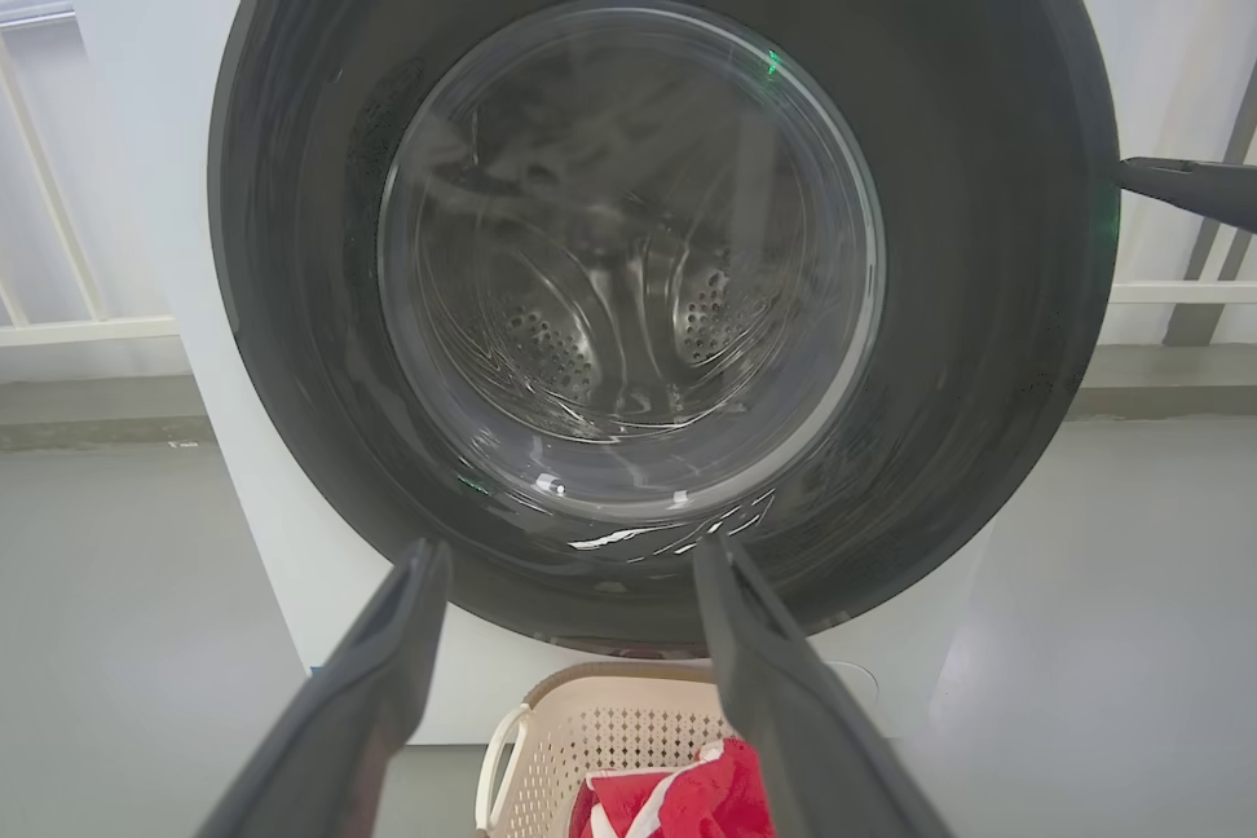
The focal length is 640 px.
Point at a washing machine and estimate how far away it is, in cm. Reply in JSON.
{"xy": [631, 267], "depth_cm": 43.9}
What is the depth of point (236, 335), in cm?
39.2
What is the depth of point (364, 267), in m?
0.401
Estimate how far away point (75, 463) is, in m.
1.247
